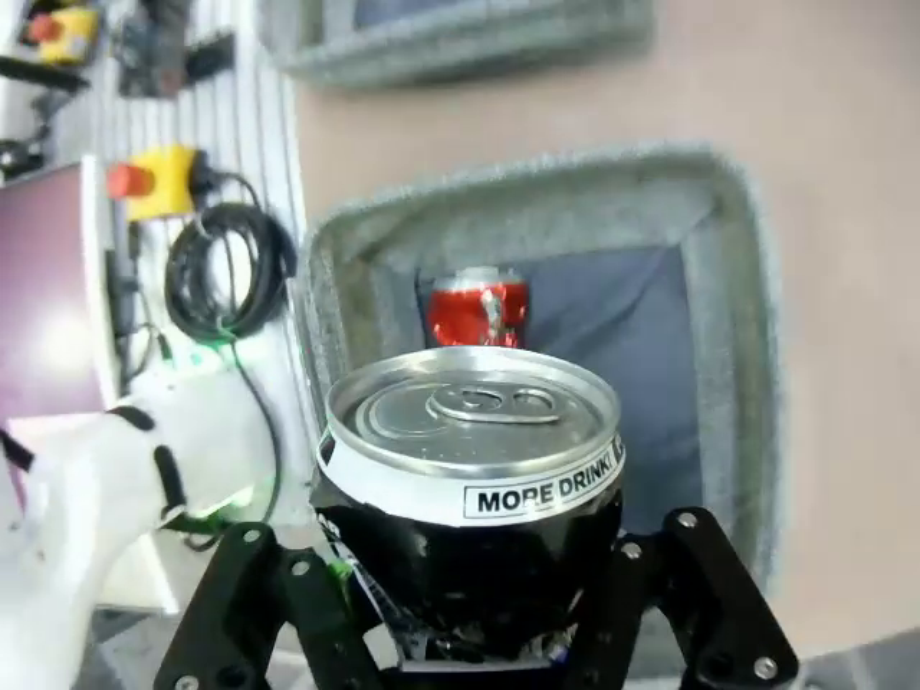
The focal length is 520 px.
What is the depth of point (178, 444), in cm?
40.3
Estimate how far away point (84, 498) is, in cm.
30.3
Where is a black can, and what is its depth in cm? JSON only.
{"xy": [475, 459], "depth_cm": 10.0}
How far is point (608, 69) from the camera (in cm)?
27.3
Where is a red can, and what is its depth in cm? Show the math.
Location: (477, 309)
Endpoints: (426, 305), (528, 307)
Size in the image = √((528 − 426)² + (307 − 305)²) = 102 px
Physical size ≈ 5.3 cm
Distance = focal length × physical size / size in the image = 520 × 5.3 / 102 = 27.0 cm
